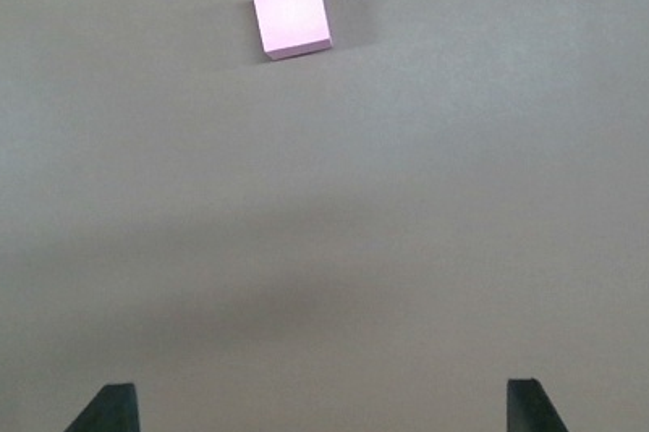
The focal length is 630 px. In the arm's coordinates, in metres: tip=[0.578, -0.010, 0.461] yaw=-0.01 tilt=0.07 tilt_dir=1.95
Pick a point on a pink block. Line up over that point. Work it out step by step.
Pink block: at (288, 4)
Where the gripper would land: (364, 198)
Offset right in the picture ≈ -0.063 m
Offset up in the picture ≈ 0.181 m
Picture right, in the arm's axes = (cos(yaw), sin(yaw)) = (cos(-0.01), sin(-0.01)) = (1.000, -0.010)
Picture up, in the arm's axes = (-sin(yaw), cos(yaw)) = (0.010, 1.000)
Move = offset right × picture right + offset up × picture up = -0.063 × (1.000, -0.010) + 0.181 × (0.010, 1.000) = (-0.061, 0.182) m
Goal = tip + move = (0.578, -0.010) + (-0.061, 0.182) = (0.517, 0.172) m
Distance to move = √((-0.061)² + 0.182²) = 0.192 m
Lined up already (within 0.02 m)? 0.192 ≥ 0.02, so no
